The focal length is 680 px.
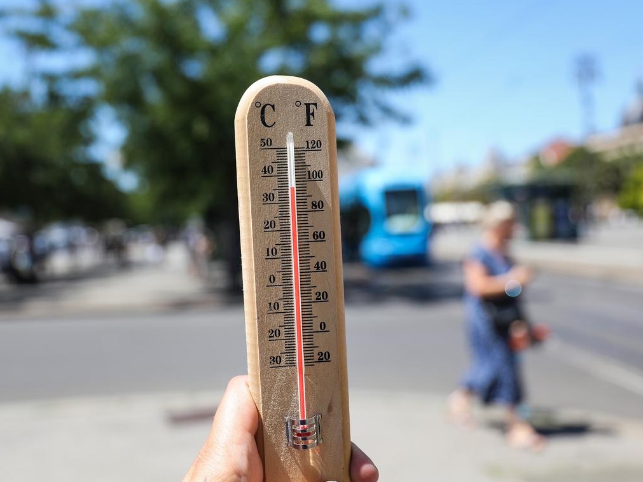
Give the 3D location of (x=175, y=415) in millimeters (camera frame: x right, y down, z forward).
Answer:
(-1343, 1609, 6260)

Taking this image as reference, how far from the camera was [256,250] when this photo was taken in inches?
53.8

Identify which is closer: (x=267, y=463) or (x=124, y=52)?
(x=267, y=463)

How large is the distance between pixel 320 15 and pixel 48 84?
706 centimetres

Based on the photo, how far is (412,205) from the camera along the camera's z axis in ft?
72.2

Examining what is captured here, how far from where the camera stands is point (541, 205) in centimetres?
3079

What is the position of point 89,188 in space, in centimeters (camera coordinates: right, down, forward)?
(-1423, -323, 4150)

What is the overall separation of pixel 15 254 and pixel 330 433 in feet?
89.2

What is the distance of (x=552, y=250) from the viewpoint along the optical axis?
27466 millimetres

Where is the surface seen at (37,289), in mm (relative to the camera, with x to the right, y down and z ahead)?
(-9725, 1666, 23028)

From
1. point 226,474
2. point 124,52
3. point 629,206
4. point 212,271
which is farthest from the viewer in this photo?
point 629,206

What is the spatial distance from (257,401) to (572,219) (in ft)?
108

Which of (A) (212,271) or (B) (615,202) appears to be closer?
(A) (212,271)

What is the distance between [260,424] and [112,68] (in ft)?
48.7

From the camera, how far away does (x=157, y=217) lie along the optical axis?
1864 inches

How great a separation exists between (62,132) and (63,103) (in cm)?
74

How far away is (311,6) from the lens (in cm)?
1553

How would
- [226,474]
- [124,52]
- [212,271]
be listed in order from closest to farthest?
[226,474] < [124,52] < [212,271]

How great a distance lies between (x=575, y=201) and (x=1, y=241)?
27.8 m

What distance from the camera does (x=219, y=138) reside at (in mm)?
15208

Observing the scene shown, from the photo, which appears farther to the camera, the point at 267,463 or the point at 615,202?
the point at 615,202

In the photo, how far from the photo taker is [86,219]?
2073 inches

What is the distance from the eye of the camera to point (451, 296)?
15.9 m
